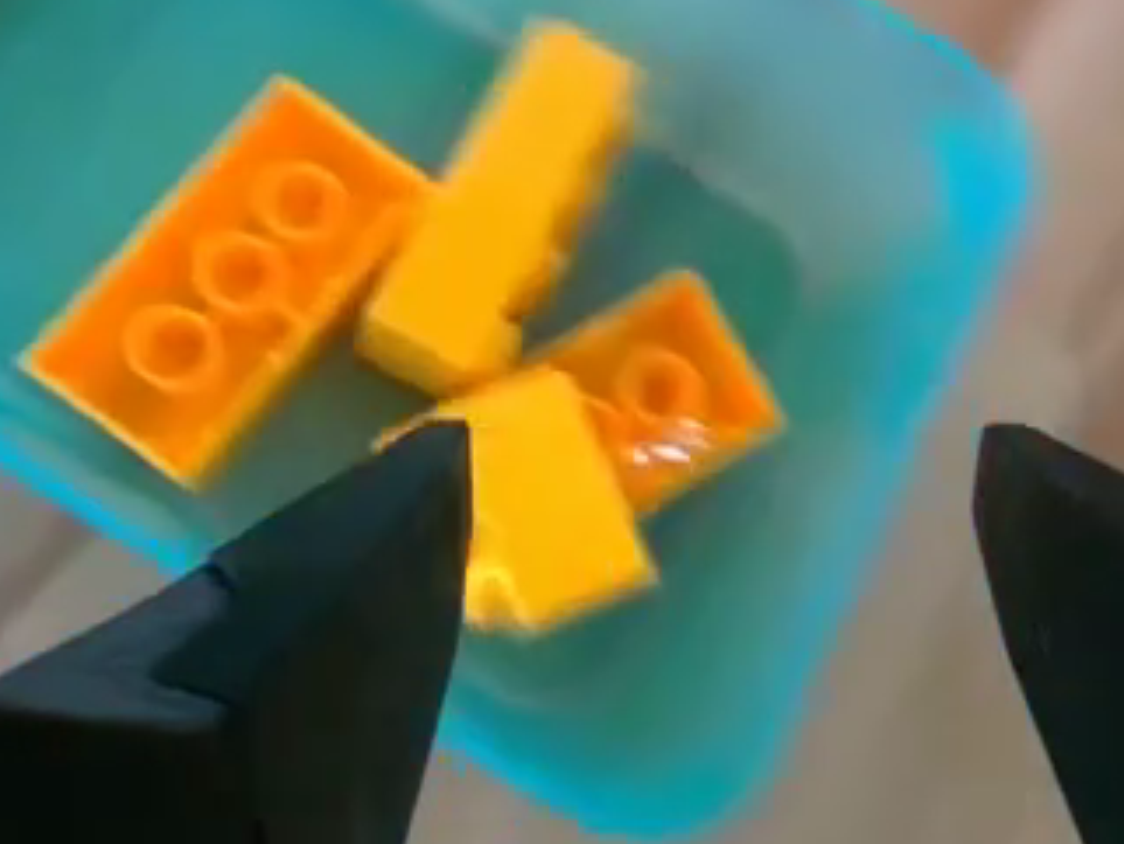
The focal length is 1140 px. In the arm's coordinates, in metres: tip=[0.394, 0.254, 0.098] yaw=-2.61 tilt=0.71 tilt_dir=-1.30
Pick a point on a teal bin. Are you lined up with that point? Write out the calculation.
Teal bin: pixel (915, 239)
Spot straight below the gripper: (631, 543)
Gap right in the picture ~ 0.053 m
Gap up in the picture ~ 0.055 m
Picture right, in the arm's axes = (cos(yaw), sin(yaw)) = (cos(-2.61), sin(-2.61)) = (-0.862, -0.507)
Picture up, in the arm's axes = (-sin(yaw), cos(yaw)) = (0.507, -0.862)
Move = gap right * picture right + gap up * picture up = 0.053 * (-0.862, -0.507) + 0.055 * (0.507, -0.862) = (-0.018, -0.074) m
Goal = tip + move = (0.394, 0.254) + (-0.018, -0.074) = (0.376, 0.180) m
Distance to move = sqrt((-0.018)**2 + (-0.074)**2) = 0.076 m
Lined up (within 0.02 m)? 0.076 >= 0.02, so no
